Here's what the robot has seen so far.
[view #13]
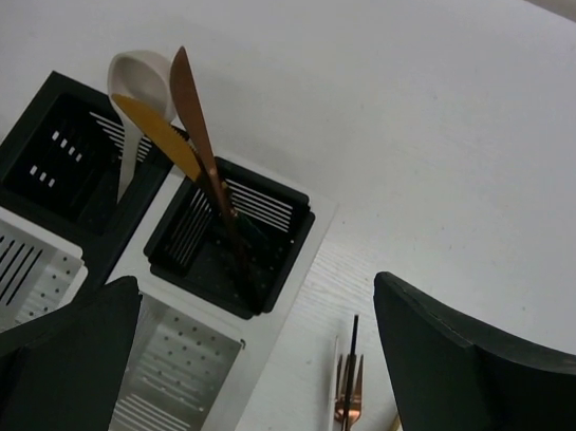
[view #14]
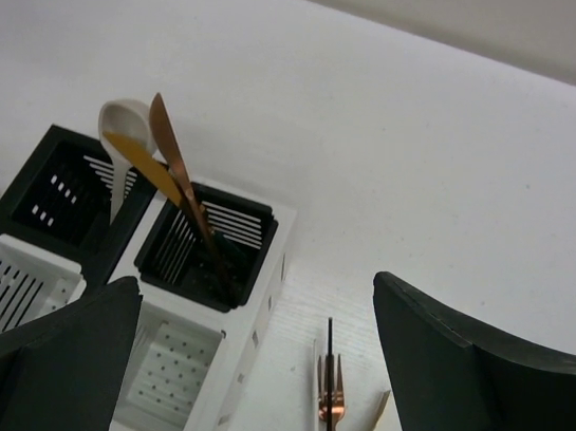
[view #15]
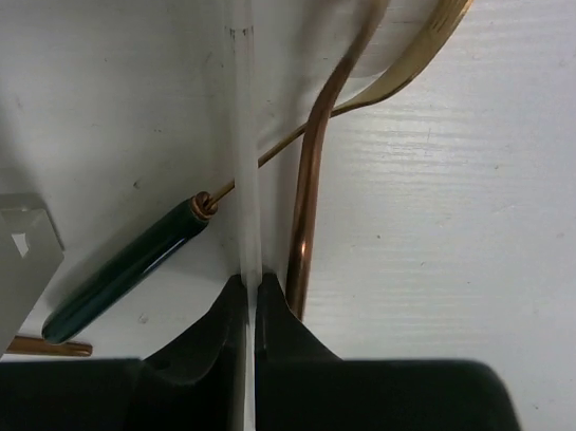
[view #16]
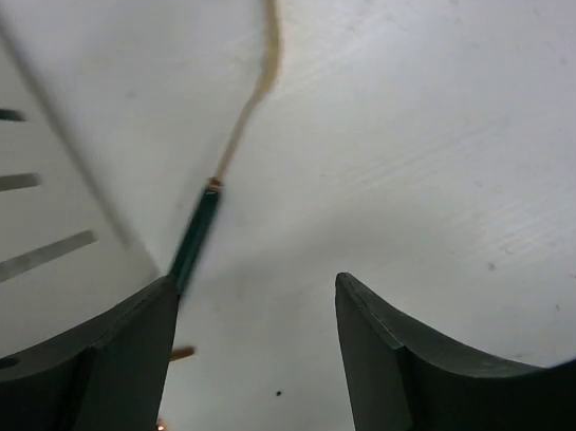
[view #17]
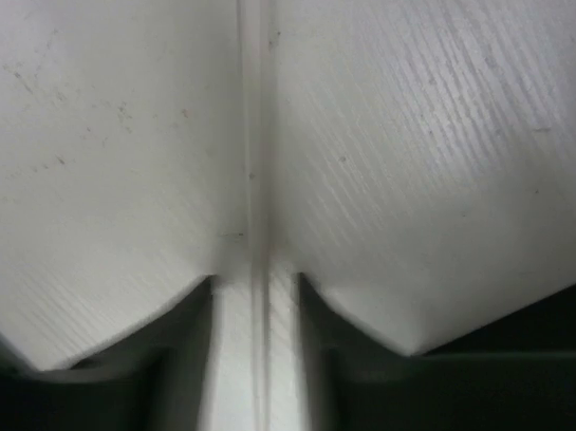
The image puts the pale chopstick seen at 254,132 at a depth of one hundred thirty-two millimetres.
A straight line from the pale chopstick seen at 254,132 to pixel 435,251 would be seventy-three millimetres long.
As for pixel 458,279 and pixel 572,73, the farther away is pixel 458,279.
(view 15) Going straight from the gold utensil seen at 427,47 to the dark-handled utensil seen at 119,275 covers one hundred eleven millimetres.
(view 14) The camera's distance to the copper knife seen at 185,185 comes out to three hundred seven millimetres.
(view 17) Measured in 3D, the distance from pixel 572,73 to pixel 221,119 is one hundred one millimetres.
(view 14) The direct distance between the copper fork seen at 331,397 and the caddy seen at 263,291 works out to one hundred forty-two millimetres.
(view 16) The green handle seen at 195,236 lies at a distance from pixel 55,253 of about seventy-two millimetres.
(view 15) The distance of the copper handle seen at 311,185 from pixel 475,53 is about fifty-four millimetres.
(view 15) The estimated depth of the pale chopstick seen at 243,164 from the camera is one hundred twenty-one millimetres.
